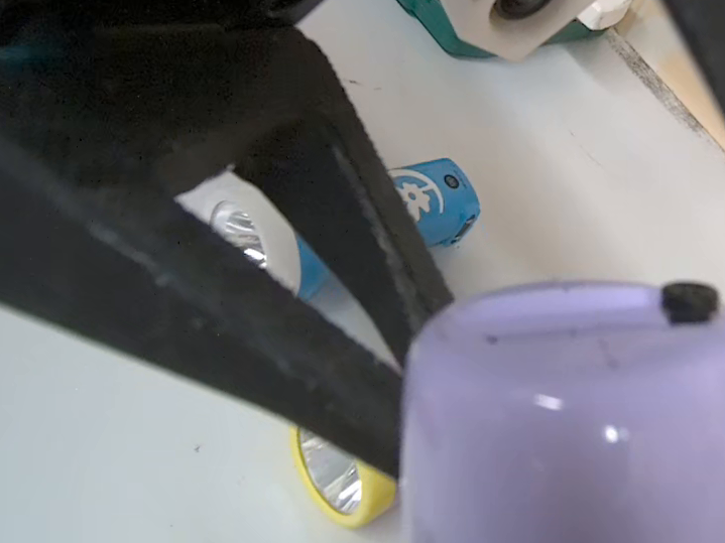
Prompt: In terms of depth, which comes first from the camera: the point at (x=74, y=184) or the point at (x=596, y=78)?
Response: the point at (x=74, y=184)

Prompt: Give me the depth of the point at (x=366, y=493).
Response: 0.241 meters

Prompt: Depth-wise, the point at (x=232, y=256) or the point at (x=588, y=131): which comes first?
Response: the point at (x=232, y=256)

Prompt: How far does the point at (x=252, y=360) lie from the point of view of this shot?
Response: 0.094 meters

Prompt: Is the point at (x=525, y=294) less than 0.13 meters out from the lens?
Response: yes

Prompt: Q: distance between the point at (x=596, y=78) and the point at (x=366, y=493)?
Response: 0.371 meters

